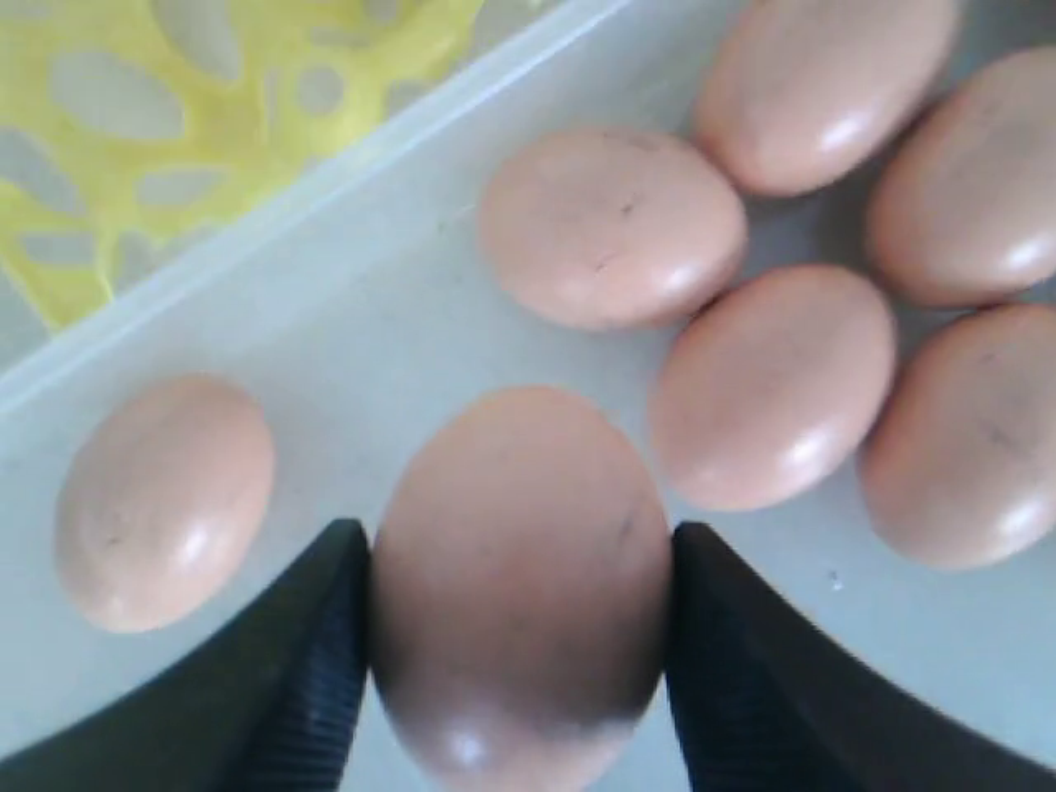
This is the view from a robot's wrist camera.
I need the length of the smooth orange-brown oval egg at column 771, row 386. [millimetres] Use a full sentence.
The longest measurement of the smooth orange-brown oval egg at column 771, row 386 is around 58 millimetres.
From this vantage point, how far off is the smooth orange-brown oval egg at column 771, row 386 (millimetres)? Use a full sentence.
The estimated depth of the smooth orange-brown oval egg at column 771, row 386 from the camera is 160 millimetres.
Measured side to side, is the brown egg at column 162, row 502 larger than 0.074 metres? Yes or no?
No.
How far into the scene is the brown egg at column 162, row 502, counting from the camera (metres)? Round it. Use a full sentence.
In this image, the depth of the brown egg at column 162, row 502 is roughly 0.17 metres.
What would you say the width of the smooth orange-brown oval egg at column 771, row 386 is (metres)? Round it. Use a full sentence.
The real width of the smooth orange-brown oval egg at column 771, row 386 is roughly 0.04 metres.
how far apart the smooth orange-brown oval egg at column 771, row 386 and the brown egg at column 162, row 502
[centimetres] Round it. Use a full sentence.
The brown egg at column 162, row 502 lies at a distance from the smooth orange-brown oval egg at column 771, row 386 of about 13 centimetres.
